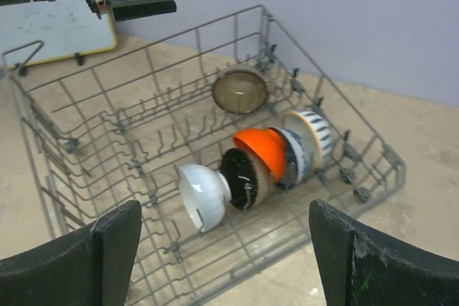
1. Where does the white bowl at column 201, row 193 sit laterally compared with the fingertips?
37 mm to the left
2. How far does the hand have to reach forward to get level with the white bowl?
200 mm
